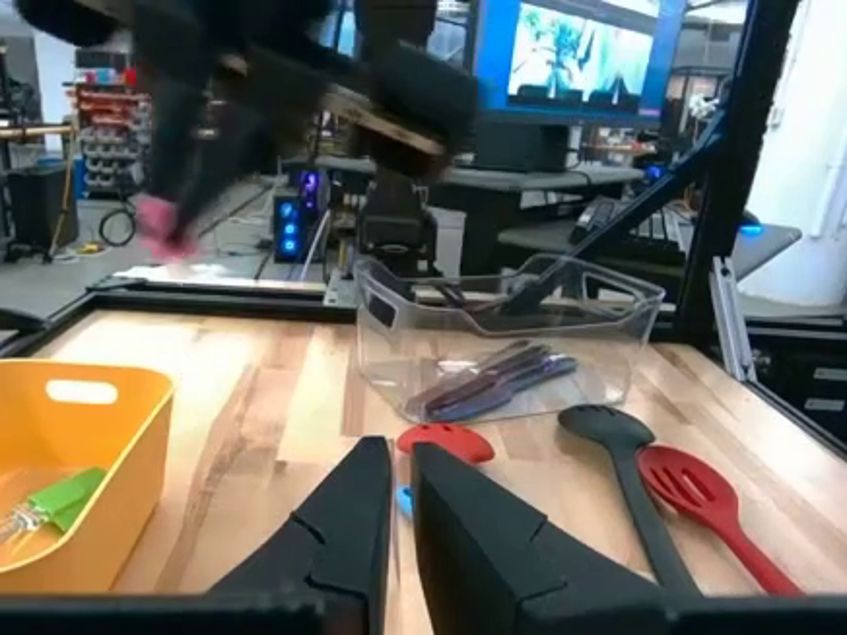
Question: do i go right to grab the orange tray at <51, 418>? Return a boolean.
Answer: False

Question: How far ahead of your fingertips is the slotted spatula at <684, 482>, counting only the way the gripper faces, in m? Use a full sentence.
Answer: To be level with the slotted spatula at <684, 482>, the gripper must still advance 0.288 meters.

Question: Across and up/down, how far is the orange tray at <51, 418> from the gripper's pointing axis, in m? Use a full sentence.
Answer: The in-plane displacement from the gripper axis to the orange tray at <51, 418> amounts to 0.210 meters to the left and 0.131 meters down.

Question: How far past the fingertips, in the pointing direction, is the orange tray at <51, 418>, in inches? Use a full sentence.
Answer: Along the gripper's pointing direction, the orange tray at <51, 418> lies ahead of the fingertips by 11.4 inches.

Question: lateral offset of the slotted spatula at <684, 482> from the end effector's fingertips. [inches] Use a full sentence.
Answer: The left/right gap between the gripper fingers and the slotted spatula at <684, 482> measures 9.0 inches to the right.

